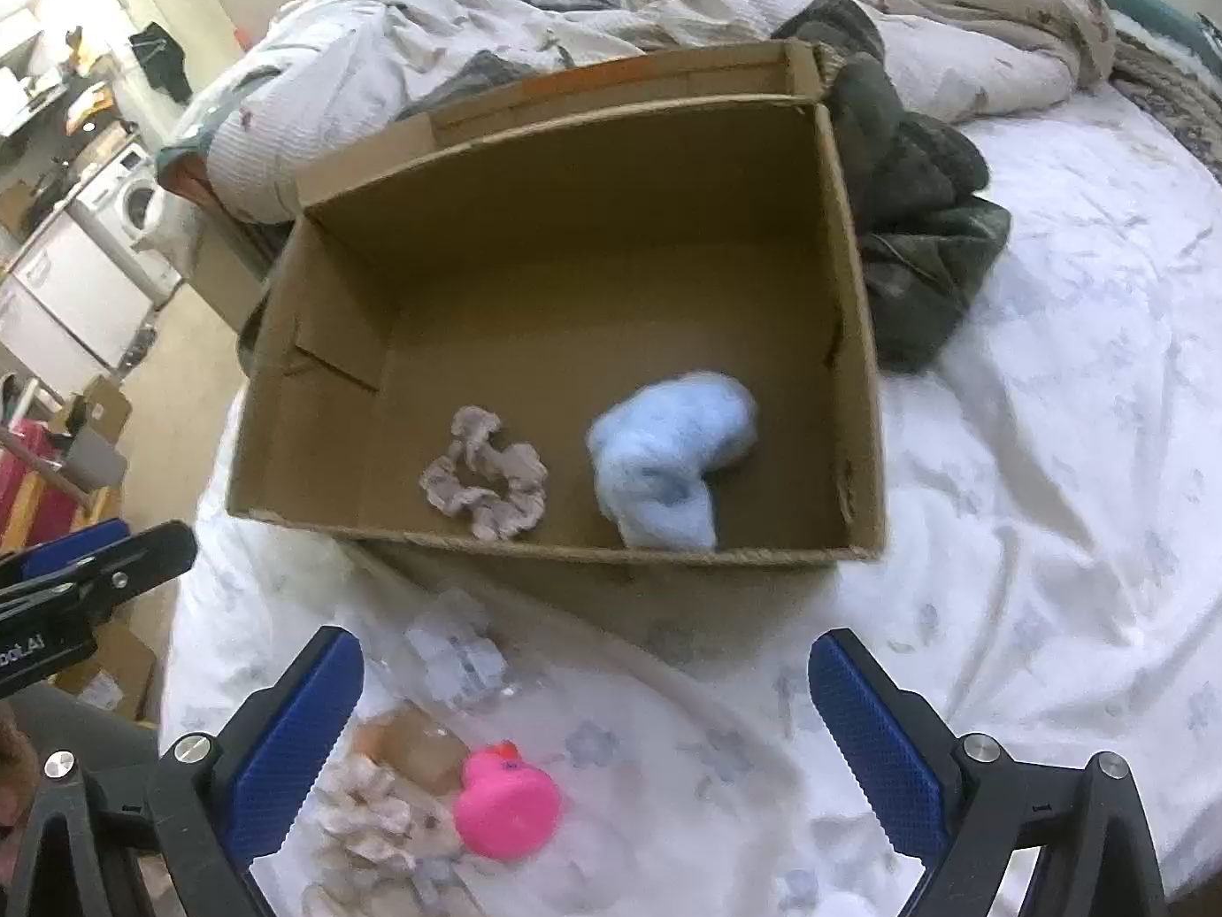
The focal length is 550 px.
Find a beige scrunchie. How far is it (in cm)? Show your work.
Pixel: (487, 476)
Edge pixels: (461, 521), (513, 443)
Apparent size = sqrt((513 - 461)^2 + (521 - 443)^2) = 94 px
True size: about 5.1 cm
Distance from the camera = focal length * true size / apparent size = 550 * 5.1 / 94 = 29.8 cm
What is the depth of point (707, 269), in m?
0.282
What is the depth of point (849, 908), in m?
0.149
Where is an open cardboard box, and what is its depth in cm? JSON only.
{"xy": [858, 361], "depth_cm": 16.4}
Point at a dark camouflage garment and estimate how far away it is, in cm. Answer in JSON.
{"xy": [920, 229], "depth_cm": 23.6}
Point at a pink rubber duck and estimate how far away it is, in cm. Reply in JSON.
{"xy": [503, 809], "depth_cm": 18.4}
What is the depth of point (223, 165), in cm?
42.2
